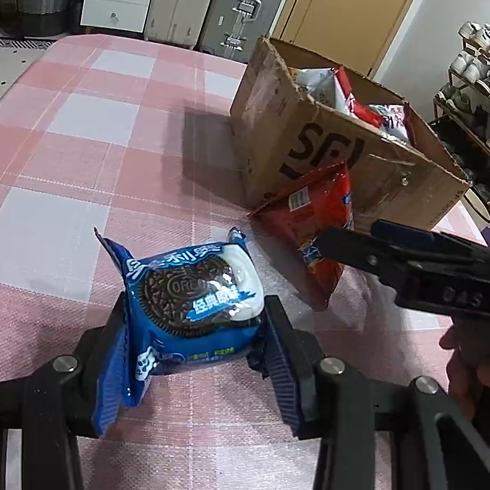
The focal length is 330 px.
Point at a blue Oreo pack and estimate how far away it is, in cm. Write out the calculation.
Pixel: (195, 302)
Endpoints: (126, 316), (263, 294)
Size in pixels = √((263 − 126)² + (316 − 294)²) = 139 px
Real size ≈ 4.7 cm
Distance from the camera = focal length × real size ÷ size in pixels = 330 × 4.7 ÷ 139 = 11.2 cm
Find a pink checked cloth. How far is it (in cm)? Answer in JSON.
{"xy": [111, 134], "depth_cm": 31.0}
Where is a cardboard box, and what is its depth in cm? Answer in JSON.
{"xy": [283, 134], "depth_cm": 23.0}
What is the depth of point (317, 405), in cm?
6.7
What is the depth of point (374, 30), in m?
2.116
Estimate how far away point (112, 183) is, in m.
0.265
